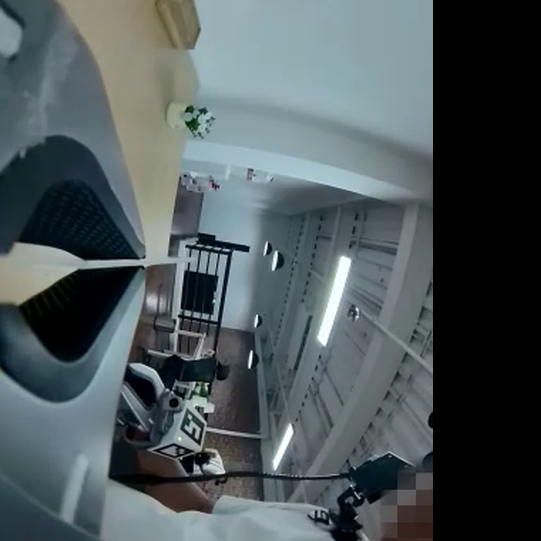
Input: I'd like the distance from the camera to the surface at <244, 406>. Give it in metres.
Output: Along the camera's viewing axis, the surface at <244, 406> is 4.21 m out.
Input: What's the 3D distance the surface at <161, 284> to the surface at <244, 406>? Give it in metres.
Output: Straight-line distance, the surface at <161, 284> to the surface at <244, 406>: 3.22 m.
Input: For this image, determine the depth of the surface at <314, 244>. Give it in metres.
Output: The camera is separated from the surface at <314, 244> by 3.72 m.
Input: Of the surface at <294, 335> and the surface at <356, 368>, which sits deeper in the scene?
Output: Of the surface at <294, 335> and the surface at <356, 368>, the camera is farther from the surface at <294, 335>.
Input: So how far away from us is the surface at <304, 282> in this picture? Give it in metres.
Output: In this image, the depth of the surface at <304, 282> is roughly 3.84 m.
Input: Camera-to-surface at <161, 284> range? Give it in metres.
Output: The surface at <161, 284> is at a depth of 3.04 m.
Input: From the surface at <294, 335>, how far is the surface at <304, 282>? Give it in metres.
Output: Going straight from the surface at <294, 335> to the surface at <304, 282> covers 1.03 m.
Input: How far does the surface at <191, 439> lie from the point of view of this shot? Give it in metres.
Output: The depth of the surface at <191, 439> is 0.31 m.
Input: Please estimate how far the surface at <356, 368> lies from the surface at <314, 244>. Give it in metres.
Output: The vector from the surface at <356, 368> to the surface at <314, 244> has a length of 2.32 m.
